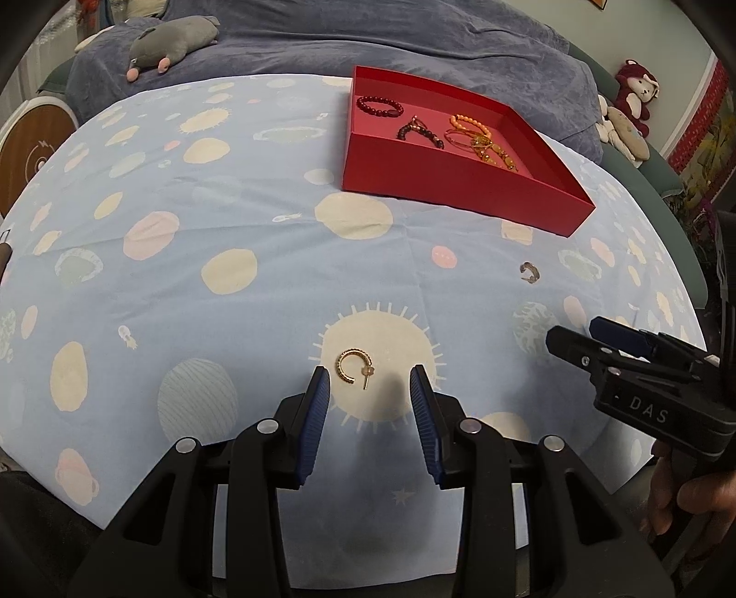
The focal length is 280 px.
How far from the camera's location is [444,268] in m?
0.181

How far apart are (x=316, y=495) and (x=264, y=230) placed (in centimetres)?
15.4

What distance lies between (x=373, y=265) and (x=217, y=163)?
6.57 inches

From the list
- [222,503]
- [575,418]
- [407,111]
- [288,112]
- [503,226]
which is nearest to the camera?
[222,503]

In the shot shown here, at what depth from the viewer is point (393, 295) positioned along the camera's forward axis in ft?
0.537

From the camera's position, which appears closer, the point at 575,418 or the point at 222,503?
the point at 222,503

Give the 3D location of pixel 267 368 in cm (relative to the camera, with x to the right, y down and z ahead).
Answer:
(-4.9, 3.4, 12.9)

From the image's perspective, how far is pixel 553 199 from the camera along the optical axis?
0.651 ft

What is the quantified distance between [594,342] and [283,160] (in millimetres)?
260

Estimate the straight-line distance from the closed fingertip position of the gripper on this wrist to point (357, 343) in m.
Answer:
0.019

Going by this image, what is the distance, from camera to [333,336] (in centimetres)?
14.4

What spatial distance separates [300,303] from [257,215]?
0.247ft

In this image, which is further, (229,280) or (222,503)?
(229,280)

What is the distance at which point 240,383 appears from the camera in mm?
122

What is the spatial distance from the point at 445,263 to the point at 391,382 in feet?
0.293

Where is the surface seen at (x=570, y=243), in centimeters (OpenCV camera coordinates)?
(21.1, -5.8, 23.8)

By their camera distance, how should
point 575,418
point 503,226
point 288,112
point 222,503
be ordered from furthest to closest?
1. point 288,112
2. point 503,226
3. point 575,418
4. point 222,503

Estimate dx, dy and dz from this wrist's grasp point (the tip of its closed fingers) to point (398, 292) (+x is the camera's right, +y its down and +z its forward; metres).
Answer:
(0.017, -0.038, 0.034)

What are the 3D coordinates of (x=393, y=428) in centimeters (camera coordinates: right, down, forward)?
(1.2, 6.2, 12.5)

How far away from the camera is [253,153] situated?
0.212 metres

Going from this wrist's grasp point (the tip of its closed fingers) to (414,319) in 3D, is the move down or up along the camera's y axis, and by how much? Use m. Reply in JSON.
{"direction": "up", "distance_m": 0.023}

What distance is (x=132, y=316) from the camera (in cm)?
12.3

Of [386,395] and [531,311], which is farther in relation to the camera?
[531,311]

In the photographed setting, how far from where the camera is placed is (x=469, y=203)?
8.30 inches

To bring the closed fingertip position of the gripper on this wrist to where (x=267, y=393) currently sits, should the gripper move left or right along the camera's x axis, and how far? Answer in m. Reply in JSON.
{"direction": "left", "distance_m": 0.047}

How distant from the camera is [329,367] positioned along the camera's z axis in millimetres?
135

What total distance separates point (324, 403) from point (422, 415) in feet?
0.133
